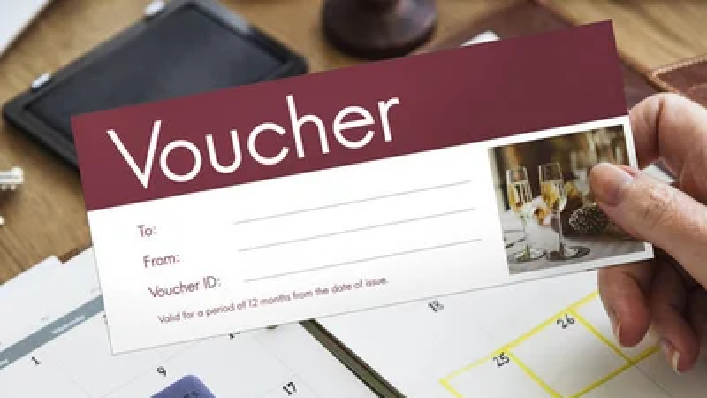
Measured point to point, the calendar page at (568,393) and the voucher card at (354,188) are 12.0 centimeters apart.
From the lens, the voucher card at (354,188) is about 72.7 centimeters away.
